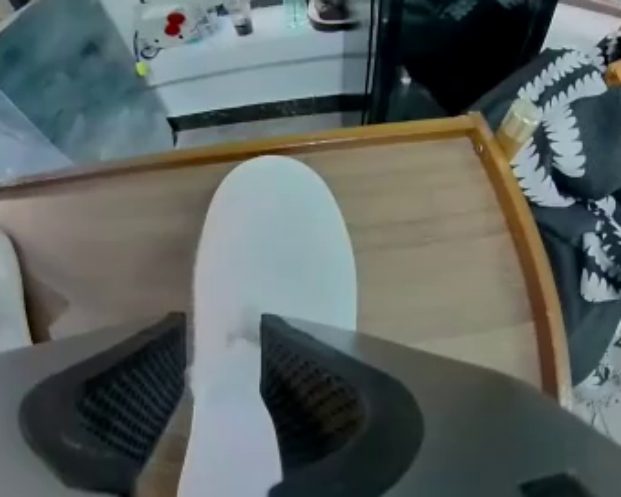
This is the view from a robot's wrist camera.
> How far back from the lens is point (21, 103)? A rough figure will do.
31 cm
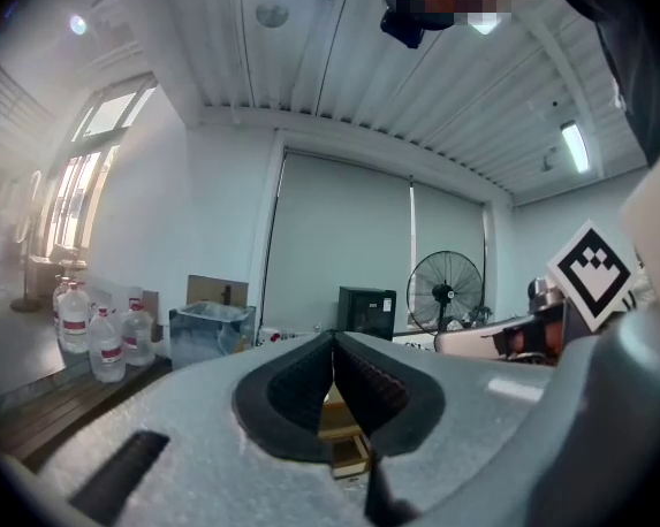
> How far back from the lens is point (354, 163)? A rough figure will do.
204 cm
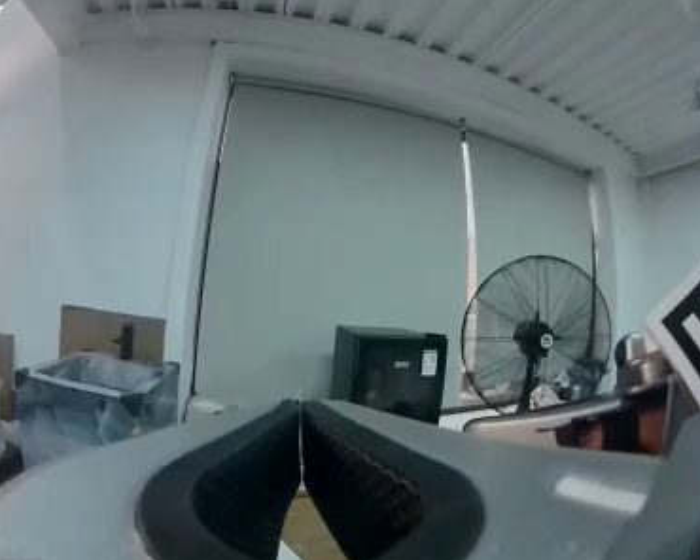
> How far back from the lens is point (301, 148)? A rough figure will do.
170 cm
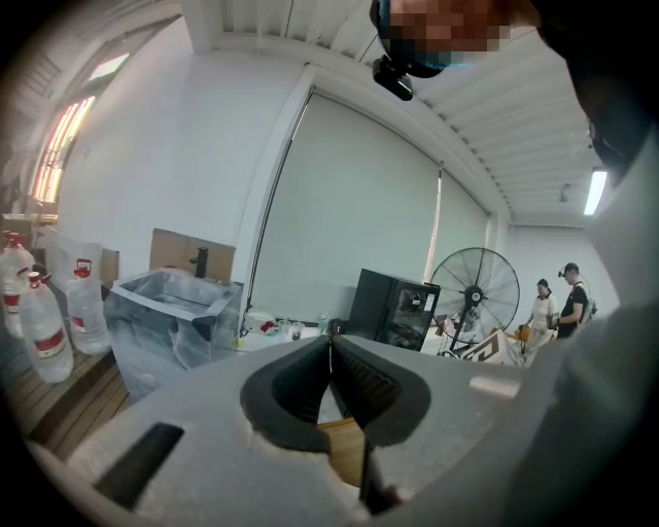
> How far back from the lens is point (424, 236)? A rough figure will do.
161 cm
